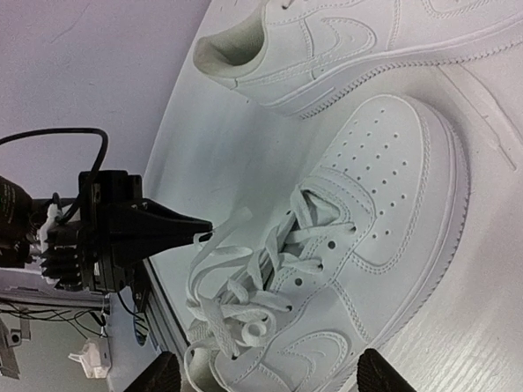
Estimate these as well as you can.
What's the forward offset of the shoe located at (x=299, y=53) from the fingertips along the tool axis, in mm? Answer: Around 153 mm.
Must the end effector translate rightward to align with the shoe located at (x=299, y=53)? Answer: Yep.
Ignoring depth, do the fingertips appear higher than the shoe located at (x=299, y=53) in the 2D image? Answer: Nope.
